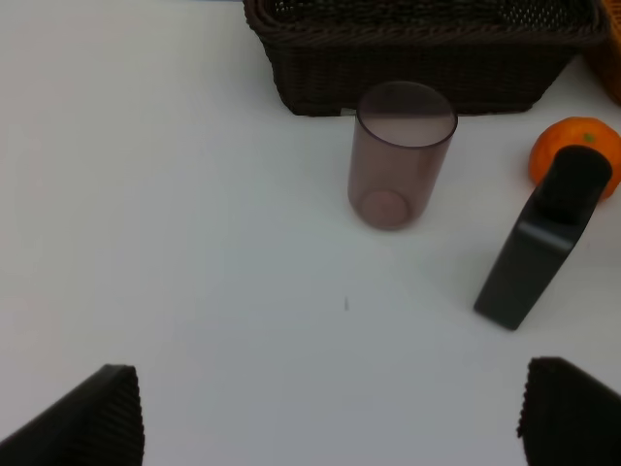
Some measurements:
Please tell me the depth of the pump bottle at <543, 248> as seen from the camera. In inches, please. 13.3
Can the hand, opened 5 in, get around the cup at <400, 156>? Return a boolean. True
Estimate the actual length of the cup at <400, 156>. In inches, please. 4.4
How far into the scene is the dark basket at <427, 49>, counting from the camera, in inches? 17.9
